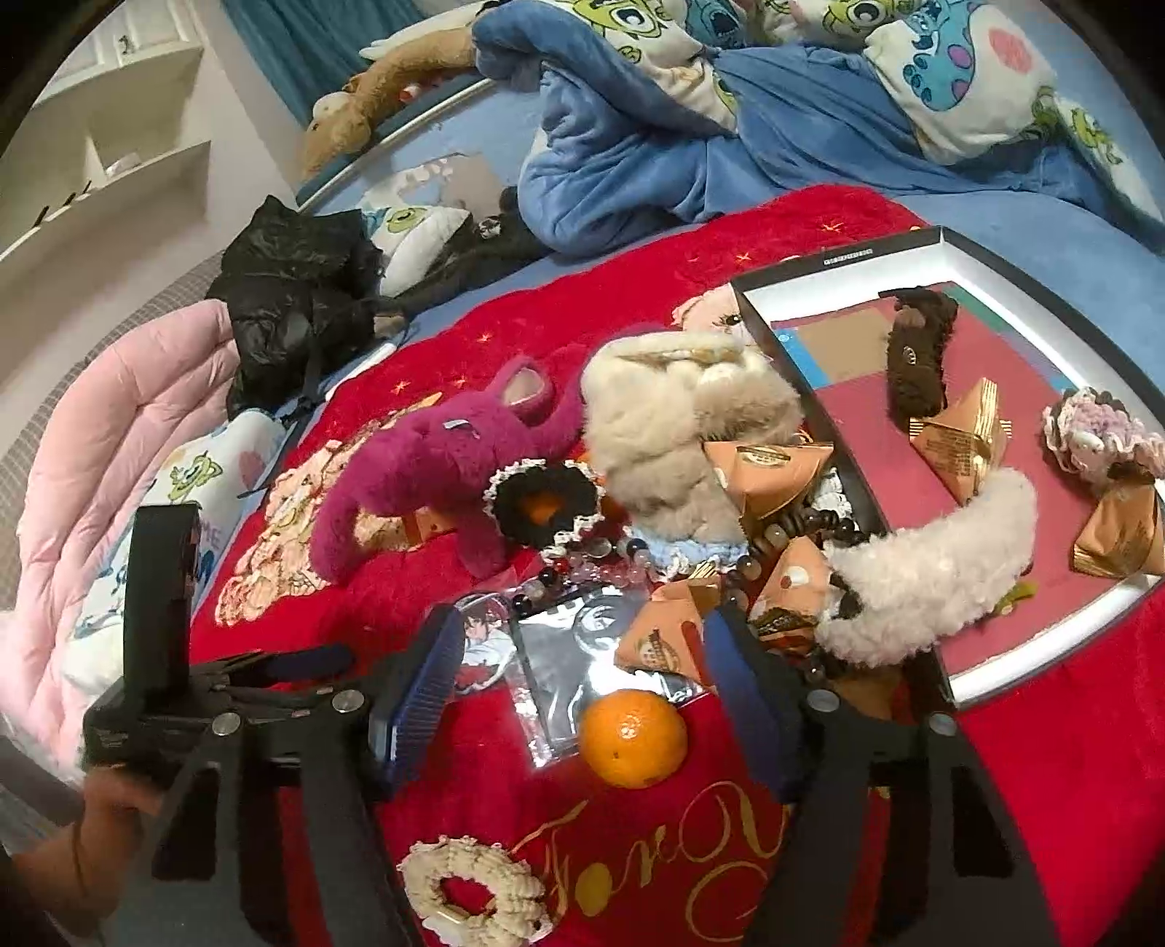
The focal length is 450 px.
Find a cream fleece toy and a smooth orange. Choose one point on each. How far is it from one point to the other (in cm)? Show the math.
Cream fleece toy: pixel (678, 429), depth ≈ 18.2 cm
Smooth orange: pixel (631, 739), depth ≈ 13.6 cm
Offset in the image plane ≈ 11.3 cm
Depth offset = 18.2 − 13.6 = 4.6 cm
Straight-line distance = √(offset in the image plane² + depth offset²) = √(11.3² + 4.6²) = 12.2 cm
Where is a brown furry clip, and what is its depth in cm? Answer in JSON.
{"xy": [916, 356], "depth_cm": 17.4}
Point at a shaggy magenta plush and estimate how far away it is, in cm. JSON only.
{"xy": [438, 467], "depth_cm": 22.3}
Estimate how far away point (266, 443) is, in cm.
67.7
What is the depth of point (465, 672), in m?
0.206
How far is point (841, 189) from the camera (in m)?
0.416
